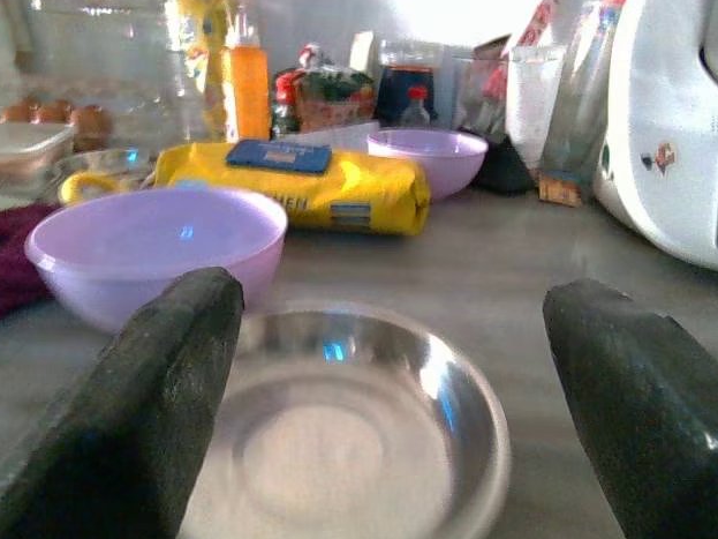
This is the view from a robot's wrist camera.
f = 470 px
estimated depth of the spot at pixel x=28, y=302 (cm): 29.7
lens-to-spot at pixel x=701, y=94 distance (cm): 40.8
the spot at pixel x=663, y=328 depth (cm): 7.1
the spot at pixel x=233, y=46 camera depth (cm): 51.1
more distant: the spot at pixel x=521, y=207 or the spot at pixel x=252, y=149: spot at pixel x=521, y=207
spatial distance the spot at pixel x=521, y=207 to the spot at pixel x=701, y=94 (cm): 18.8
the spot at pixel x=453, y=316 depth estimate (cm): 31.6
